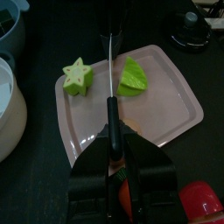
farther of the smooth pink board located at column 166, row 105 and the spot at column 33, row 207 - The smooth pink board located at column 166, row 105.
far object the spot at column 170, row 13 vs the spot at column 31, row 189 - The spot at column 170, row 13.
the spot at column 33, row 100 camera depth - 0.23 meters.
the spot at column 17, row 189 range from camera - 0.18 meters.
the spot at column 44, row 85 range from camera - 0.24 meters.
